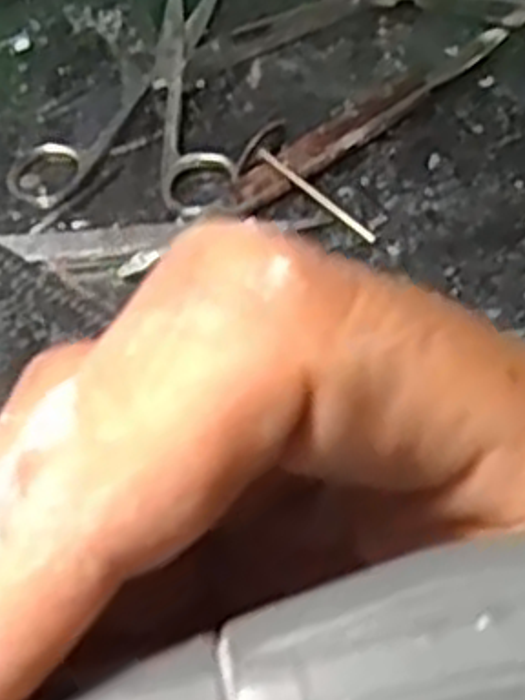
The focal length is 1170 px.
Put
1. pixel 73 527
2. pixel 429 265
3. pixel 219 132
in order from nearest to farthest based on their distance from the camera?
1. pixel 73 527
2. pixel 429 265
3. pixel 219 132

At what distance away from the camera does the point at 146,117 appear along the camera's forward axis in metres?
0.39

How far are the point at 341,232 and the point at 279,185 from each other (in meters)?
0.02

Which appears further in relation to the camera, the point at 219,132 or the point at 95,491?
the point at 219,132

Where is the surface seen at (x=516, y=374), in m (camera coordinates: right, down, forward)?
(0.024, 0.002, 0.111)

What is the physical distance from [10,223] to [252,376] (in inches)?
10.93

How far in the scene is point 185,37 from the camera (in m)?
0.42

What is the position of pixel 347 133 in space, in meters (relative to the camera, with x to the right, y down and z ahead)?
(0.027, -0.069, 0.370)

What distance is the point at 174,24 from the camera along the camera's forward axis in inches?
16.92

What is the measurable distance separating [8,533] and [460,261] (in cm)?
25.9

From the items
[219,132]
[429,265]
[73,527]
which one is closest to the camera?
[73,527]

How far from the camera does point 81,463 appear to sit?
0.10 meters

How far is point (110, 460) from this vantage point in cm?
9.5

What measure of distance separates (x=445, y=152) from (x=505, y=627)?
29.3 cm

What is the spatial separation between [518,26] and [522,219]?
0.324 ft

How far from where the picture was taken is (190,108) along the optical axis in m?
0.40

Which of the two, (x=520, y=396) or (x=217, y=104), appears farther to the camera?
(x=217, y=104)

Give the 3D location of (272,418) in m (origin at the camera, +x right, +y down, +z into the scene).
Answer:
(0.001, 0.006, 0.098)

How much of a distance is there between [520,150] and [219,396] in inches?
11.78

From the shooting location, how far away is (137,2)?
0.45 metres

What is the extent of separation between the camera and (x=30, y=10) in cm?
44.9

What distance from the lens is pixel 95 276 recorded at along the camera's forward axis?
33.9 cm

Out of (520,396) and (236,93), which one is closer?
(520,396)
